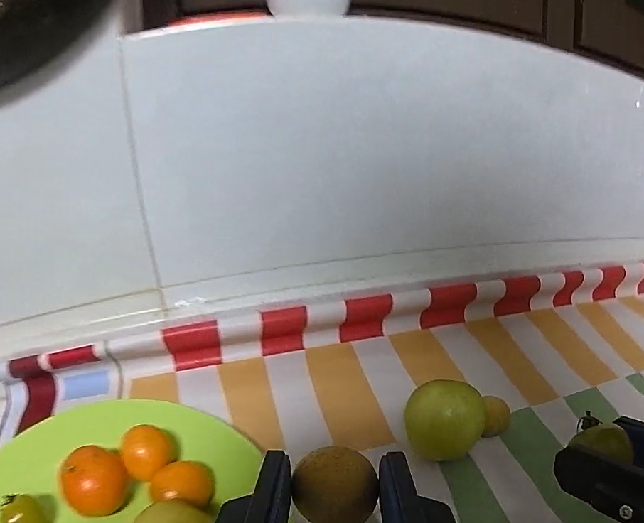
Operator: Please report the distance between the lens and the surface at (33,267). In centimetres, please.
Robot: approx. 27.2 centimeters
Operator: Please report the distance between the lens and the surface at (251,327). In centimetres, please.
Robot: approx. 30.9 centimeters
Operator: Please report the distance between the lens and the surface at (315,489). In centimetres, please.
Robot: approx. 10.6 centimeters
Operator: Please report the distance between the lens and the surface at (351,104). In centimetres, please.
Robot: approx. 28.7 centimeters
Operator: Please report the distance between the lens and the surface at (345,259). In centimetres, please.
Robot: approx. 34.0 centimeters
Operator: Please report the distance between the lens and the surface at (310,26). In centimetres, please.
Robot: approx. 25.7 centimeters
